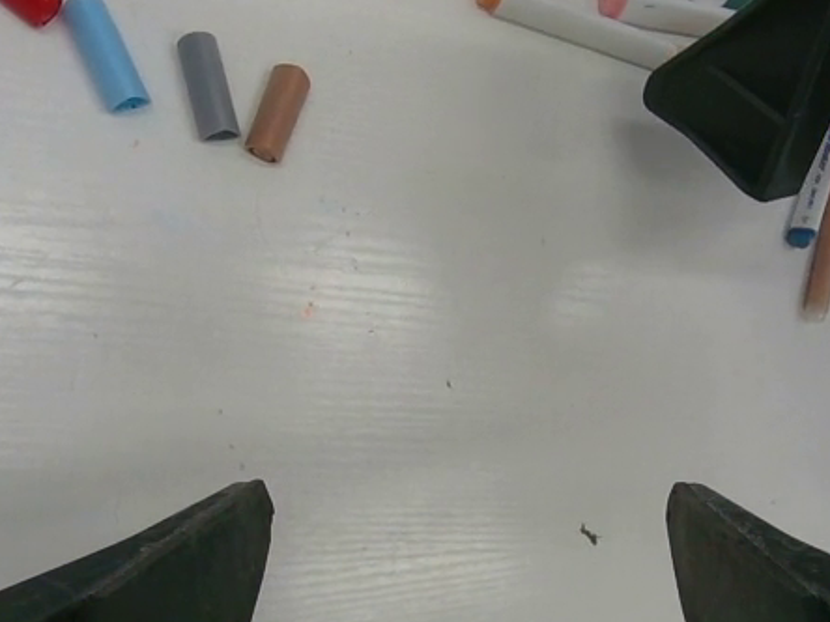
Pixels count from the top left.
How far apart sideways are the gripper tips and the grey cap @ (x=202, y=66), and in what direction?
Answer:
I'd say 85 mm left.
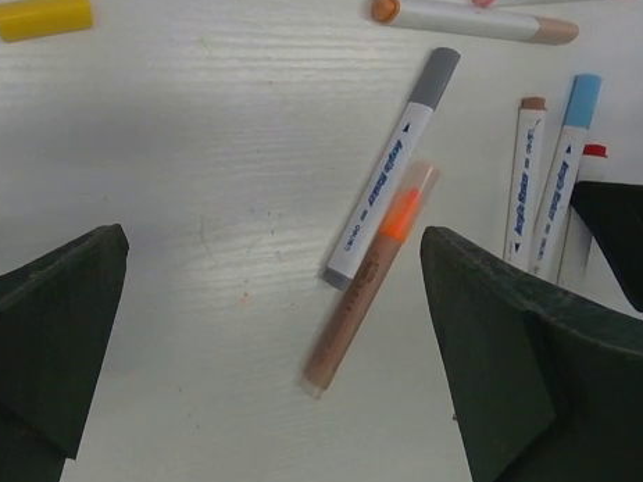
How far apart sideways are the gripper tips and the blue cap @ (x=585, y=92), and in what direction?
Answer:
I'd say 166 mm right.
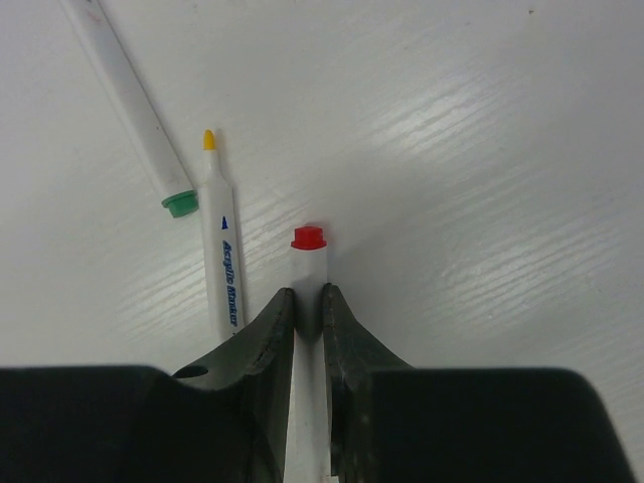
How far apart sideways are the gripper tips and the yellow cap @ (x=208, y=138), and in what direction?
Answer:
I'd say 36 mm left.
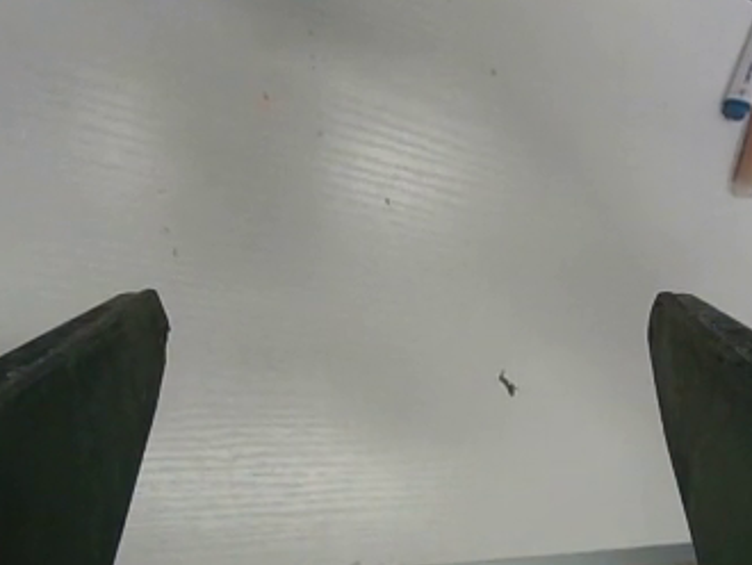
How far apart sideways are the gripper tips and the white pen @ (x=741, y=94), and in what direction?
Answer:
I'd say 154 mm right.
